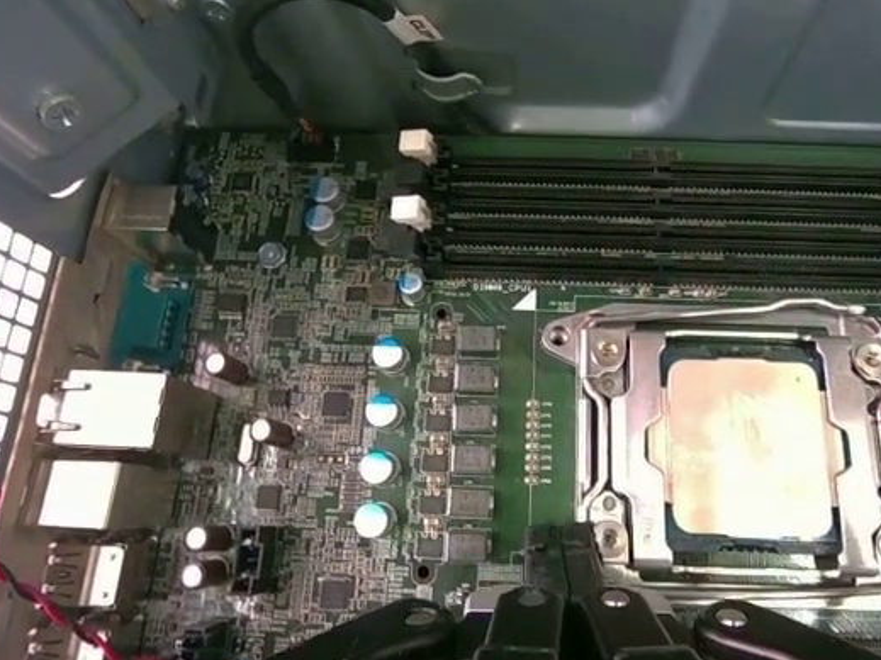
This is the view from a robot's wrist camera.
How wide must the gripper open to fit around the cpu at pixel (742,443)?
4.4 centimetres
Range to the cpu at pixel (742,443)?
16.6 centimetres
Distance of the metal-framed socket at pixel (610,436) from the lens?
16.9 centimetres
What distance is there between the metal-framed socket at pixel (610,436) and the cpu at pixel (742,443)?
3.2 centimetres
